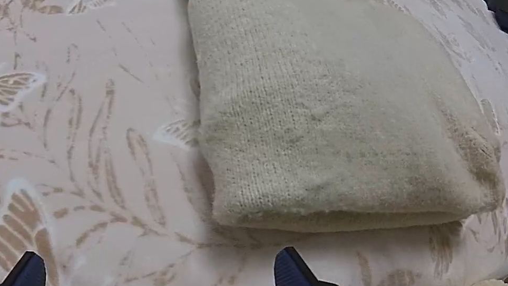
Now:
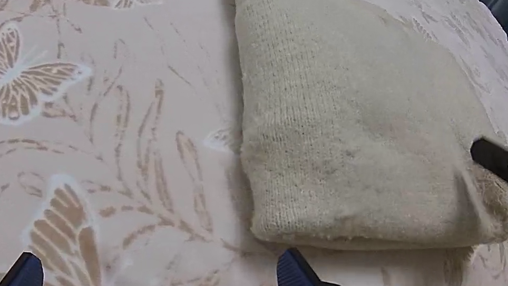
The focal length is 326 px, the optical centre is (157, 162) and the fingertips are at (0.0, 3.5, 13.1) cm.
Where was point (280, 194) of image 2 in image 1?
[241, 172]
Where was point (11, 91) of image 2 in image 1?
out of view
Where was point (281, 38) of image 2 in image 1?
[234, 16]
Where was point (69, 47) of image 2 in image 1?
[24, 57]
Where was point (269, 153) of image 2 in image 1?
[227, 130]
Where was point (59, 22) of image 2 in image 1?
[16, 34]
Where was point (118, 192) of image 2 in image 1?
[70, 193]
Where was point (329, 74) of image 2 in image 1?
[286, 42]
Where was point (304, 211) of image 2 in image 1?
[269, 185]
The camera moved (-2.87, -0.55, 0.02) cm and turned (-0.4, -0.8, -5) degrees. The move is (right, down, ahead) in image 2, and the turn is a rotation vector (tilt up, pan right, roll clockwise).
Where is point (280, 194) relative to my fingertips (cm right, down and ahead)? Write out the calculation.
Match in image 1: (241, 172)
Lens distortion: too large to triangulate
Depth ≈ 16.0 cm
Right of the camera ≈ 6.3 cm
Down from the camera ≈ 1.7 cm
From the fingertips = (right, down, depth) - fingertips = (6.3, 1.7, 16.0) - (0.0, 3.5, 13.1) = (6.3, -1.8, 2.9) cm
Between the fingers? no
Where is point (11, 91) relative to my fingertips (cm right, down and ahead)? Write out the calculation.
Match in image 1: out of view, so can't triangulate
Depth ≈ 23.1 cm
Right of the camera ≈ -11.4 cm
Down from the camera ≈ -5.5 cm
From the fingertips = (right, down, depth) - fingertips = (-11.4, -5.5, 23.1) - (0.0, 3.5, 13.1) = (-11.4, -9.0, 10.0) cm
Between the fingers? no
